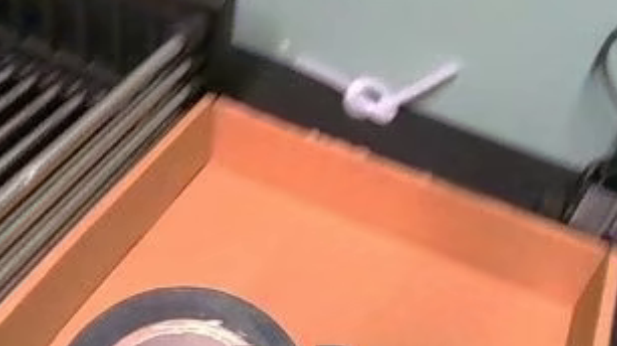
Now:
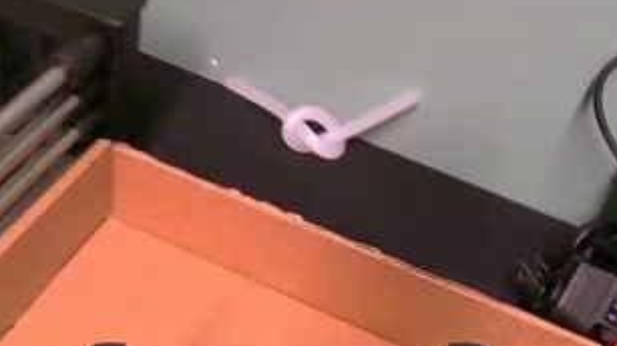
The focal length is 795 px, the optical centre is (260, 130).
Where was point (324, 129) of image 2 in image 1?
[380, 97]
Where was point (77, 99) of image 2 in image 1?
[187, 66]
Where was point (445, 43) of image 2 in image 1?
[479, 21]
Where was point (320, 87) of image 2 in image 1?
[374, 61]
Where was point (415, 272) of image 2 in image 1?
[455, 194]
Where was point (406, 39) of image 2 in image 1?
[447, 19]
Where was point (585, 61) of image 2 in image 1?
[594, 32]
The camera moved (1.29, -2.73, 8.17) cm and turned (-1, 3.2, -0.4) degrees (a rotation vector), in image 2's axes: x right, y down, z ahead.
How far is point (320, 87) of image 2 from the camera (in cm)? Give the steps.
Same point in image 1: (374, 61)
Lens distortion: small
Without the rotation = (374, 61) rotated by (1, -3.2, 0.4) degrees = (330, 48)
Shift in y = 48 - 87 = -39 px
Pixels from centre = 48 - 130 = -82 px
Depth = (focal length * move down - pixels from centre * move ahead) / shift = (795 * (-2.73) - (-82) * 8.17) / (-39) = (-2170.35 - (-669.94)) / (-39) = -1500.41 / (-39) = 38.5 cm
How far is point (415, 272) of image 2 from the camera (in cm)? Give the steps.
Same point in image 1: (455, 194)
Lens distortion: small
Without the rotation = (455, 194) rotated by (1, -3.2, 0.4) degrees = (408, 181)
Shift in y = 181 - 272 = -91 px
Pixels from centre = 181 - 130 = 51 px
Depth = (focal length * move down - pixels from centre * move ahead) / shift = (795 * (-2.73) - 51 * 8.17) / (-91) = (-2170.35 - 416.67) / (-91) = -2587.02 / (-91) = 28.4 cm
